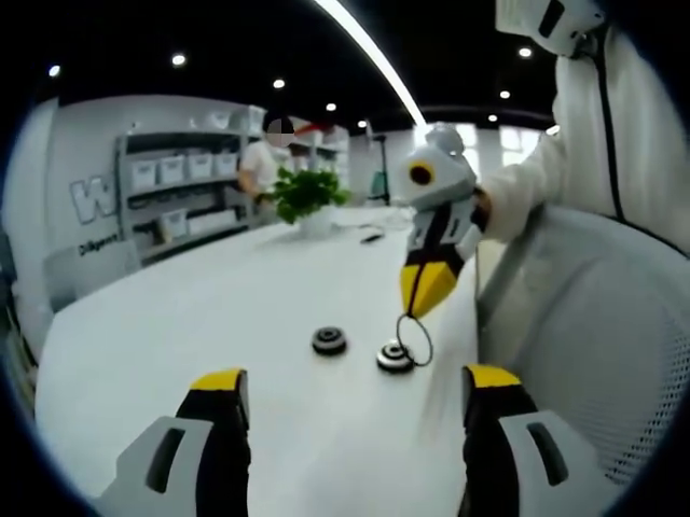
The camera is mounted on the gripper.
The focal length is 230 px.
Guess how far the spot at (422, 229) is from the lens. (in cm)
The spot at (422, 229) sits about 23.4 cm away.
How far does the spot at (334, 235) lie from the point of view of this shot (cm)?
I'd estimate 96.0 cm.
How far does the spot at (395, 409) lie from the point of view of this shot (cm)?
Maybe 18.0 cm.
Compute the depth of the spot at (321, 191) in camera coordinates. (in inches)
About 33.8 in from the camera.
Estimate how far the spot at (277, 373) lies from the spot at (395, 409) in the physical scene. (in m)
~0.138 m
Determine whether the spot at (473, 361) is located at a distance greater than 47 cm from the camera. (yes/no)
no
